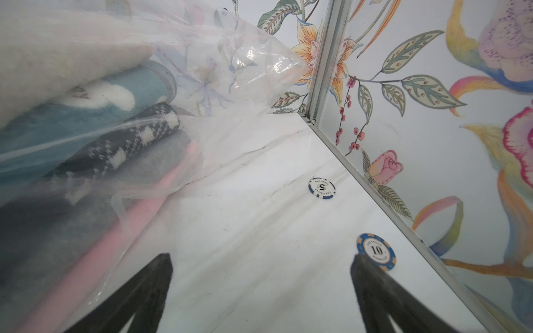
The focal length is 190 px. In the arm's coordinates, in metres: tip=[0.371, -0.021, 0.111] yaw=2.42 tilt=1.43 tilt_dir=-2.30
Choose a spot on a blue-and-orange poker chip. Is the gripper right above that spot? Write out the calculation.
Blue-and-orange poker chip: pixel (376, 250)
Going straight down, the gripper lands at: (253, 330)
Gap right in the picture ≈ 0.136 m
Gap up in the picture ≈ 0.071 m
Picture right, in the arm's axes = (cos(yaw), sin(yaw)) = (cos(2.42), sin(2.42)) = (-0.751, 0.661)
Picture up, in the arm's axes = (-sin(yaw), cos(yaw)) = (-0.661, -0.751)
Move = gap right · picture right + gap up · picture up = 0.136 · (-0.751, 0.661) + 0.071 · (-0.661, -0.751) = (-0.149, 0.037) m
New position = tip + move = (0.371, -0.021) + (-0.149, 0.037) = (0.222, 0.016) m
Distance to move = √((-0.149)² + 0.037²) = 0.154 m
Lined up (within 0.02 m)? 0.154 ≥ 0.02, so no
